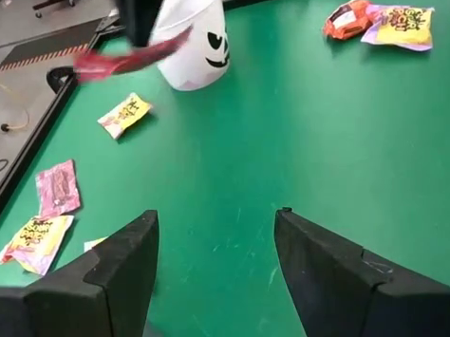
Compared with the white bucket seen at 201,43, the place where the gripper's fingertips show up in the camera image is lower.
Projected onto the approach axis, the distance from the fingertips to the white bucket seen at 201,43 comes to 35.9 cm.
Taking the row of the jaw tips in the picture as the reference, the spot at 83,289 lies below it.
